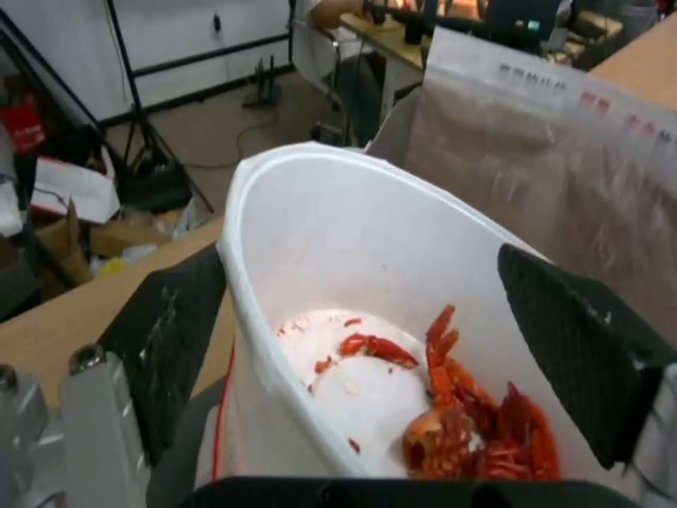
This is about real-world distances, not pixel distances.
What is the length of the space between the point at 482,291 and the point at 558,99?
0.434ft

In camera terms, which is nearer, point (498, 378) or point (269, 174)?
point (269, 174)

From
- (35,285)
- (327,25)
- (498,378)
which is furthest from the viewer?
(327,25)

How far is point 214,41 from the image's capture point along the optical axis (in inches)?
105.23

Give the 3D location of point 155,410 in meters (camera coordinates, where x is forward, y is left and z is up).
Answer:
(0.080, 0.043, -0.028)

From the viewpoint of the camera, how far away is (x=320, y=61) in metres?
1.809

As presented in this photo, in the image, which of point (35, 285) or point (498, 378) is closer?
point (498, 378)

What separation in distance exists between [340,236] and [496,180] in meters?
0.167

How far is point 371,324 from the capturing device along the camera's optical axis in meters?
0.236

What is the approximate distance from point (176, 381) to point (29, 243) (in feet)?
3.591

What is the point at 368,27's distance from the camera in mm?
1495

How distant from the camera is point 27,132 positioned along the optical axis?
188.5 centimetres

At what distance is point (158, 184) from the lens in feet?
6.176

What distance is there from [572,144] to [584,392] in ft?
0.729

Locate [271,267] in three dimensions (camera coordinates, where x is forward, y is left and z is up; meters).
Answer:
(0.193, 0.037, -0.006)

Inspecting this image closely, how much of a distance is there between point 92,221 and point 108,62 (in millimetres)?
1259

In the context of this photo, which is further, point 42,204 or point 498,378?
point 42,204

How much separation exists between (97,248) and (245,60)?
1.838m

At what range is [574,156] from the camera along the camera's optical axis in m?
0.259

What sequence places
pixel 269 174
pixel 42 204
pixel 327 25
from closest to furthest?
pixel 269 174
pixel 42 204
pixel 327 25

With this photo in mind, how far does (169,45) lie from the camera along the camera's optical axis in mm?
2486

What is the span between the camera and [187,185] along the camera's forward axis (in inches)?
74.58

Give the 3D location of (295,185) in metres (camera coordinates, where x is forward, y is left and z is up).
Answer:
(0.190, 0.024, 0.028)
